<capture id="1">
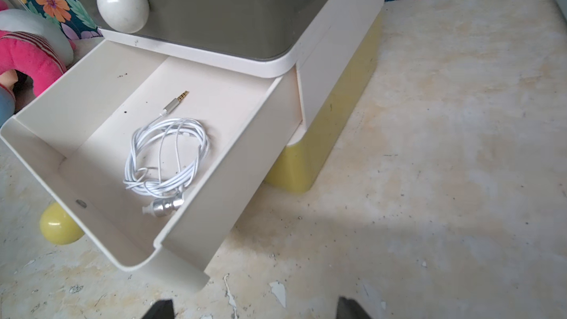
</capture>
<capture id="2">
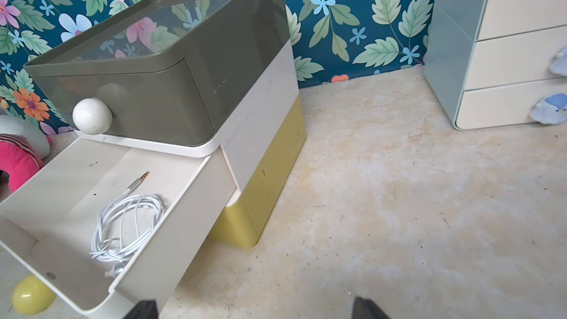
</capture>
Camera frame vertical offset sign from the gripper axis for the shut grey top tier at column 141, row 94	up
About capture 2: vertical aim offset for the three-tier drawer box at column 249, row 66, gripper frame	up: 5 cm
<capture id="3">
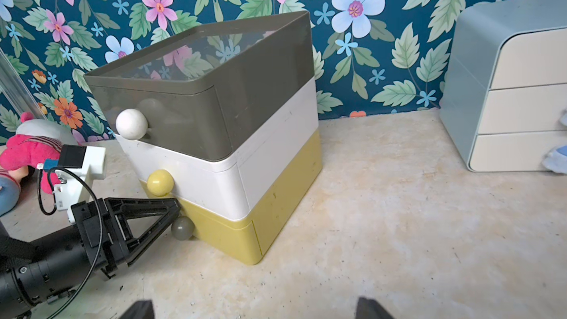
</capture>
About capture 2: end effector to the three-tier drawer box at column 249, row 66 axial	20 cm
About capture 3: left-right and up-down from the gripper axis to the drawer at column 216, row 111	left: 3 cm; up: 3 cm
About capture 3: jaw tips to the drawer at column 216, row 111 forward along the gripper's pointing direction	15 cm
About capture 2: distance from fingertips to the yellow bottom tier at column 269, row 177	22 cm
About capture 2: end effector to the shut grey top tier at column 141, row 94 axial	13 cm
